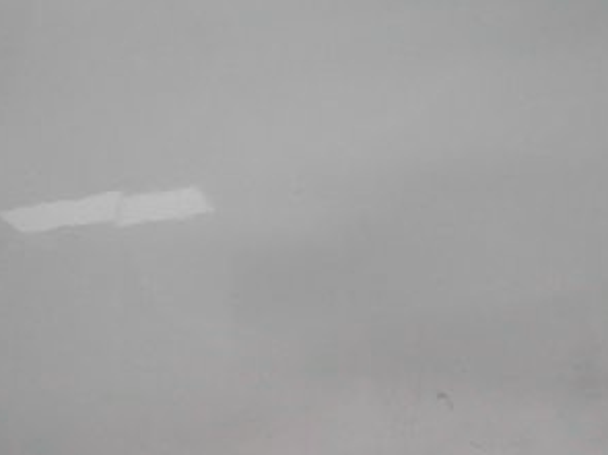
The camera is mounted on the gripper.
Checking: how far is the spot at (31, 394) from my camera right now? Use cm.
About 30.2 centimeters
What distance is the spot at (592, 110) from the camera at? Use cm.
About 22.1 centimeters
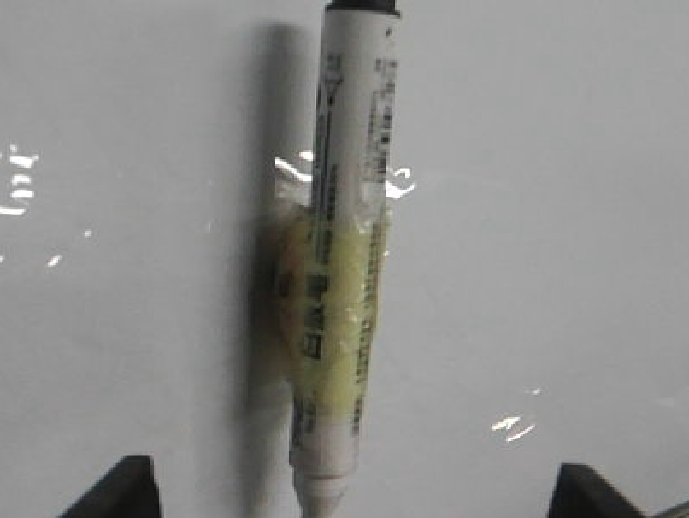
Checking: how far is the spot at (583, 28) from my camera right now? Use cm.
About 23.2 centimeters
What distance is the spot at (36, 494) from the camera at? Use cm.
About 15.6 centimeters
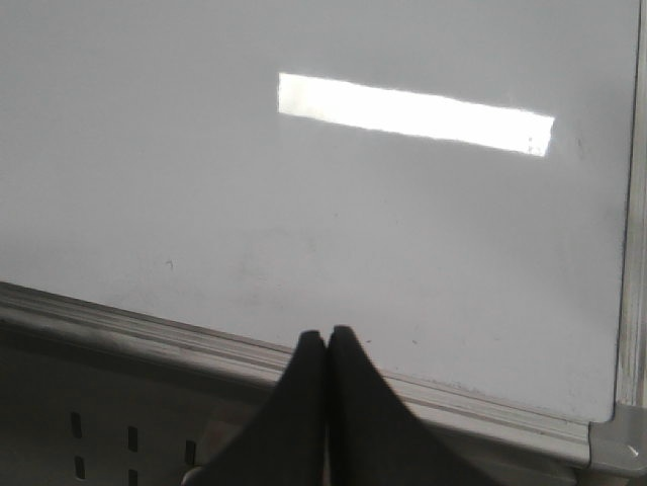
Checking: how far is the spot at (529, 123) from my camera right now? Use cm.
About 26.7 centimeters
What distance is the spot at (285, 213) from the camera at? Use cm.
About 25.6 centimeters
